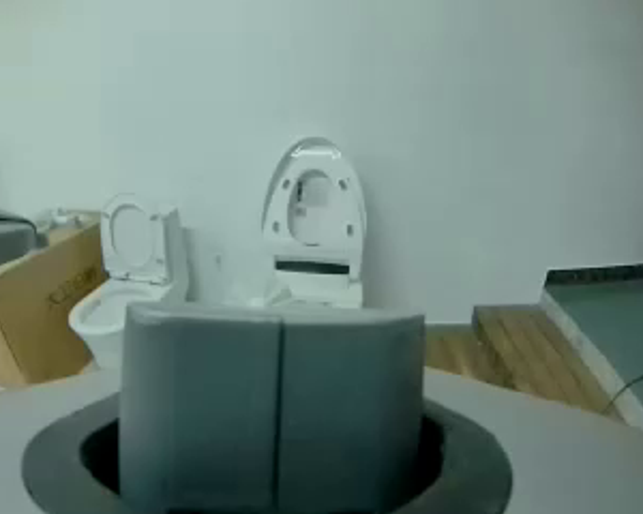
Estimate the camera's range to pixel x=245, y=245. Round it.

About 1.6 meters.

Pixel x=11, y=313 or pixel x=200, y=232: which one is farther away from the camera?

Pixel x=200, y=232.

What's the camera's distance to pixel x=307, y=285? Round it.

About 1.3 meters.

